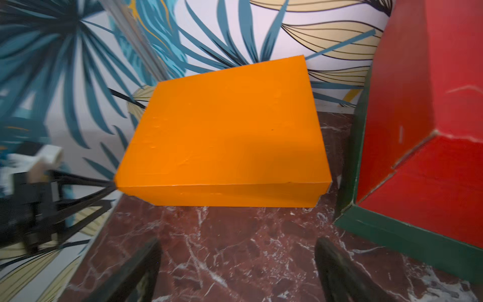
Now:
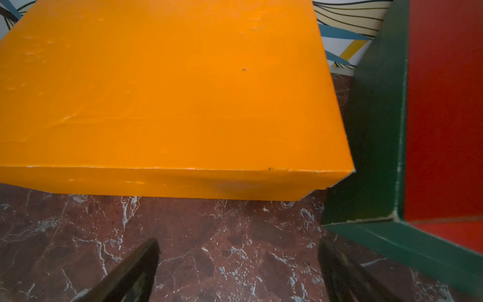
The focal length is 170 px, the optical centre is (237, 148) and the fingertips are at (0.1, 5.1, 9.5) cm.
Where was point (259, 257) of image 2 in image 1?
[290, 245]
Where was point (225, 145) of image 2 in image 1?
[265, 172]
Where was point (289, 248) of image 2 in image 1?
[310, 239]
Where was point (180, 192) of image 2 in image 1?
[237, 200]
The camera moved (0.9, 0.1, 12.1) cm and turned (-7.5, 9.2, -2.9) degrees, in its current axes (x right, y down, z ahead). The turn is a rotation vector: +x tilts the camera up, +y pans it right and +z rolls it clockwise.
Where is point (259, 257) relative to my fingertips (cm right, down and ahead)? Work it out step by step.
In image 1: (290, 245)
Lens distortion: small
Without the rotation = (290, 245) rotated by (7.5, -9.2, 2.9) degrees = (255, 216)
Shift in y = 216 - 257 = -41 px
Pixels from centre = 216 - 148 = 68 px
Depth = (focal length × move down - pixels from centre × move ahead) / shift = (170 × 0.1 - 68 × 12.1) / (-41) = (17 - 822.8) / (-41) = -805.8 / (-41) = 19.7 cm
Right of the camera ≈ 2.6 cm
Down from the camera ≈ 11.8 cm
From the fingertips = (right, down, depth) - fingertips = (2.6, 11.8, 19.7) - (0.1, 5.1, 9.5) = (2.5, 6.7, 10.2) cm
Between the fingers? no
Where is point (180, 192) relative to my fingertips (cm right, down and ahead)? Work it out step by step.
In image 1: (237, 200)
Lens distortion: small
Without the rotation = (237, 200) rotated by (7.5, -9.2, 2.9) degrees = (208, 176)
Shift in x = 208 - 180 = 28 px
Pixels from centre = 208 - 237 = -29 px
Depth = (focal length × move right - pixels from centre × move ahead) / shift = (170 × 0.9 - (-29) × 12.1) / 28 = (153 - (-350.9)) / 28 = 503.9 / 28 = 18.0 cm
Right of the camera ≈ -6.0 cm
Down from the camera ≈ 4.3 cm
From the fingertips = (right, down, depth) - fingertips = (-6.0, 4.3, 18.0) - (0.1, 5.1, 9.5) = (-6.1, -0.8, 8.5) cm
Between the fingers? no
